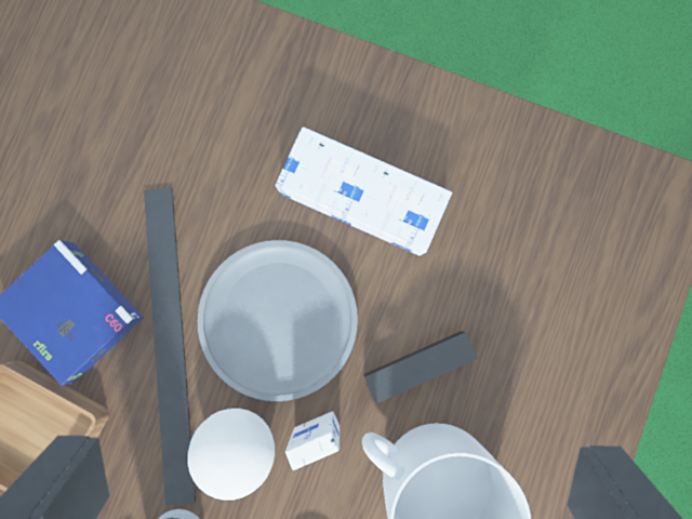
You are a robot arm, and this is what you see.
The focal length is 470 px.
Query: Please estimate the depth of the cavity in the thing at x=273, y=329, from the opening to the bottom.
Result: approx. 8mm
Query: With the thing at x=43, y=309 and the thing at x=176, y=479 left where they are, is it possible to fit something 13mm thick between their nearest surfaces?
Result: no
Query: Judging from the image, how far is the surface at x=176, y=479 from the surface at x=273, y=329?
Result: approx. 151mm
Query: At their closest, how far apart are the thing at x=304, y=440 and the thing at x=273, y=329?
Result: approx. 23mm
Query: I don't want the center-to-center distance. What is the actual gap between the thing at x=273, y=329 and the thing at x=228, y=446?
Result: approx. 12mm
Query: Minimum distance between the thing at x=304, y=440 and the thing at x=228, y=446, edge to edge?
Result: approx. 14mm
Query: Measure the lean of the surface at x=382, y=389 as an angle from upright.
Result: approx. 90°
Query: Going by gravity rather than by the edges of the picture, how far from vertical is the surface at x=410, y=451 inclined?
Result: approx. 1°
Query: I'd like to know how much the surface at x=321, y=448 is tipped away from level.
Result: approx. 0°
